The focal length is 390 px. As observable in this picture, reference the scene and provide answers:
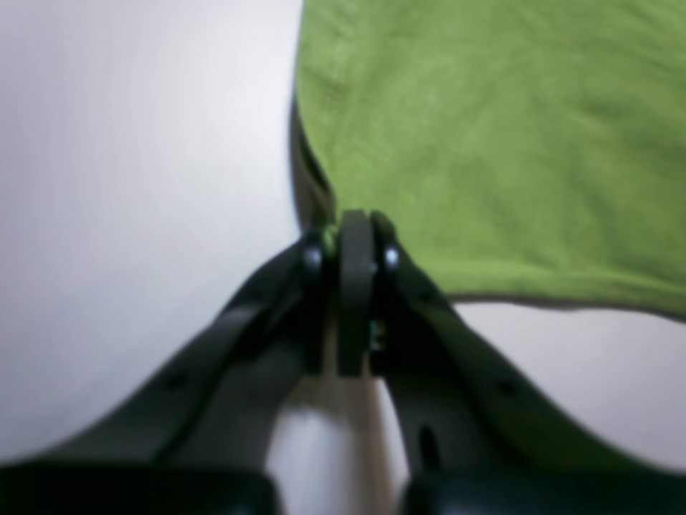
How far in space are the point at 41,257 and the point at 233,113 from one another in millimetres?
81

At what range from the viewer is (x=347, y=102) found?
140 mm

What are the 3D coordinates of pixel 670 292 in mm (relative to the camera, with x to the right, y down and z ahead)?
(137, 15, 161)

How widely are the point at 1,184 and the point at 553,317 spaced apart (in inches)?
8.23

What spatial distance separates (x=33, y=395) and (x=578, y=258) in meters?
0.20

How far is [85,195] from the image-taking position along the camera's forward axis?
0.13m

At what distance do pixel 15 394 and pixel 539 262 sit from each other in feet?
0.62

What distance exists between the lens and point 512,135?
152mm

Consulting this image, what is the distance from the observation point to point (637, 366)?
0.16m

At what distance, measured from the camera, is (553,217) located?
0.15m

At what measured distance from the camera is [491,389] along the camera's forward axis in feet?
0.20

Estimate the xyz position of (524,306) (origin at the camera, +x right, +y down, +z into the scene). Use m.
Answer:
(0.073, 0.020, 0.158)

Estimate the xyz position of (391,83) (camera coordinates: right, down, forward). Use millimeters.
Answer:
(18, -65, 146)

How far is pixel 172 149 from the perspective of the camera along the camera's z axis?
0.444ft

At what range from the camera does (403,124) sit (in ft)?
0.47

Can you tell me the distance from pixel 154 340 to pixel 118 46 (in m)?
0.10

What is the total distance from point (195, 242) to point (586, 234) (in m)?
0.15

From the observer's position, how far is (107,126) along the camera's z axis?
0.13m
